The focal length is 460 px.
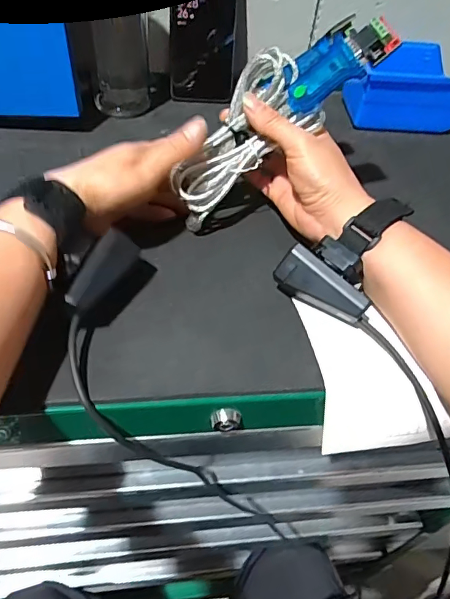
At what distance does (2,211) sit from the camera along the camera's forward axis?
278 millimetres

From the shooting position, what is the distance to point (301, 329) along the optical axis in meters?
0.339

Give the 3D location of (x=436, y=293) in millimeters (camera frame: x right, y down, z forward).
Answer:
(138, -4, 301)

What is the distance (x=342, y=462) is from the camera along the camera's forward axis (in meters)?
0.437

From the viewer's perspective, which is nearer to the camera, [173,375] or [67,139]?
[173,375]

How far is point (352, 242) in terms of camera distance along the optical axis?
338 millimetres

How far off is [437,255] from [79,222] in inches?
9.78

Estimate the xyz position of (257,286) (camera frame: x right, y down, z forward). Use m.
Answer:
(0.026, -0.010, 0.370)

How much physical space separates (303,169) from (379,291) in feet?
0.354

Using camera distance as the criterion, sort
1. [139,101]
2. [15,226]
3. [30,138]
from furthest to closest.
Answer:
[139,101] → [30,138] → [15,226]

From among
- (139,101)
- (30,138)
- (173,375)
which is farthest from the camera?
(139,101)

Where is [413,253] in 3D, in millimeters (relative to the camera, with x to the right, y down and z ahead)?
(131, -32, 321)

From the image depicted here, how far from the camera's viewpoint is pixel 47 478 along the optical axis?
400 mm

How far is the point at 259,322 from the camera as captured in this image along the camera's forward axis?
342 millimetres

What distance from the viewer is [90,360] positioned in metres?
0.309

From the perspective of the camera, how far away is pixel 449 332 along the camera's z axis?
29.5 centimetres

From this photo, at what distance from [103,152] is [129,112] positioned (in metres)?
0.258

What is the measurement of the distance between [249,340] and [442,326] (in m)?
0.127

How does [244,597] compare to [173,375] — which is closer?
[173,375]

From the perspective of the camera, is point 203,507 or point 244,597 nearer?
point 203,507

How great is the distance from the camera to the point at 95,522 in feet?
1.645

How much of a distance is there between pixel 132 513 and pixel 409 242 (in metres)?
0.393

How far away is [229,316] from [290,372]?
6.3 cm
